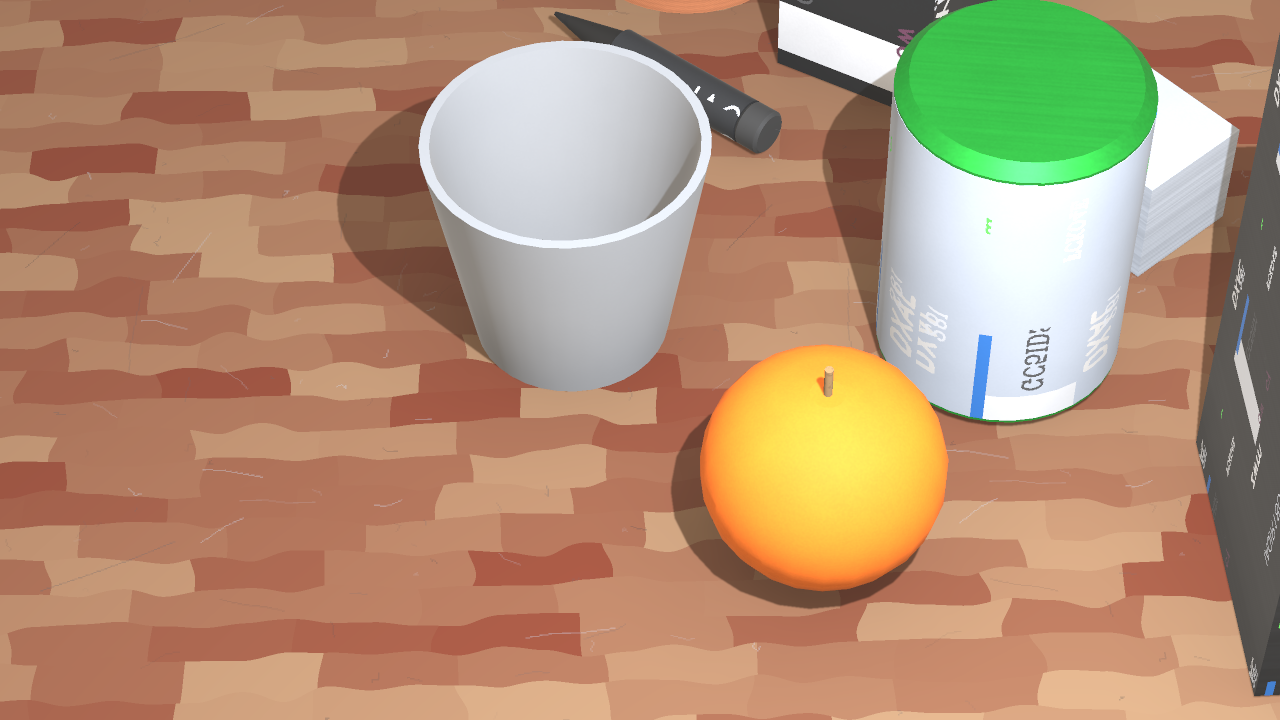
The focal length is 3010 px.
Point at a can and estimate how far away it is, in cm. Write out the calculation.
Pixel: (1012, 206)
Edges: (885, 189), (1136, 231)
Size in the image = √((1136 - 885)² + (231 - 189)²) = 254 px
Actual size ≈ 7.2 cm
Distance = focal length × actual size / size in the image = 3010 × 7.2 / 254 = 85.3 cm
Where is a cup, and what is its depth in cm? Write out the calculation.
Pixel: (567, 180)
Edges: (531, 44), (640, 368)
Size in the image = √((640 - 531)² + (368 - 44)²) = 342 px
Actual size ≈ 10.3 cm
Distance = focal length × actual size / size in the image = 3010 × 10.3 / 342 = 90.7 cm
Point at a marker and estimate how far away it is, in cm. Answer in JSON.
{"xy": [712, 91], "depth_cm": 97.6}
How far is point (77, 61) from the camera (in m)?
1.009
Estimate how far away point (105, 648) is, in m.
0.851
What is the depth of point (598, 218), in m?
0.938
